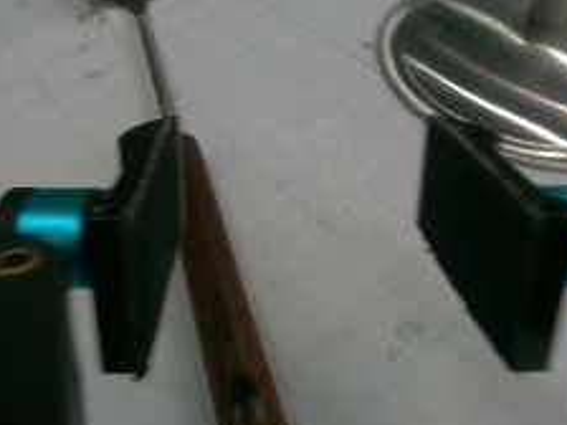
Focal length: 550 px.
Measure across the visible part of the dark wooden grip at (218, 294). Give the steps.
True size ~ 1.6 cm
Edges: (190, 303), (241, 287)
Size in pixels = sqrt((241 - 190)**2 + (303 - 287)**2) = 53 px
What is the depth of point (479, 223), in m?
0.09
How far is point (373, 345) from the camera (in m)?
0.17
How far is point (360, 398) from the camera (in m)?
0.16
